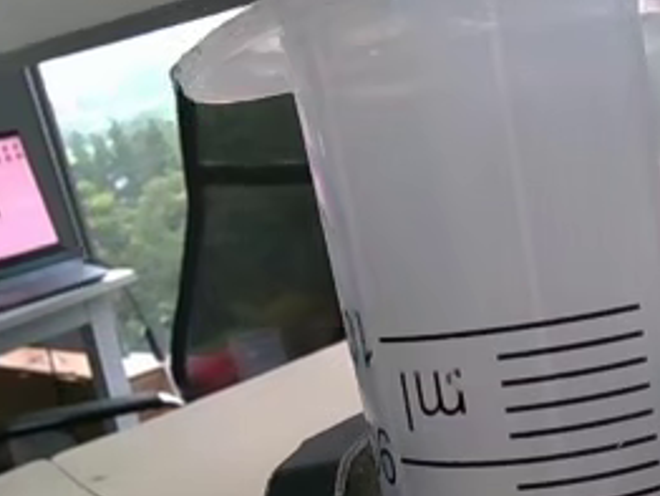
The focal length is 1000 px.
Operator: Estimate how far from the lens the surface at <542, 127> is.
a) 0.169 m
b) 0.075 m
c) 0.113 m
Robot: b
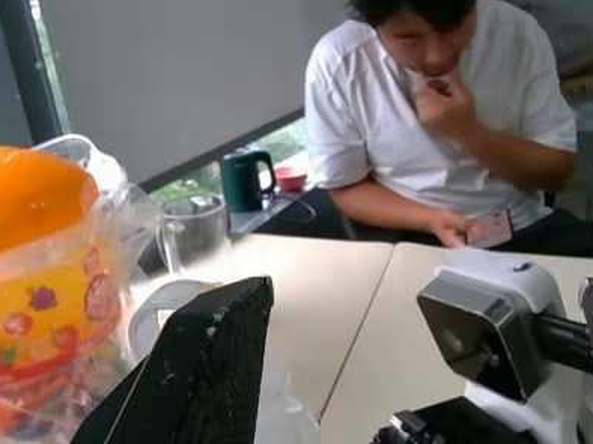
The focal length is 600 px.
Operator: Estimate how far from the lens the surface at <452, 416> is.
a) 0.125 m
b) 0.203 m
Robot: b
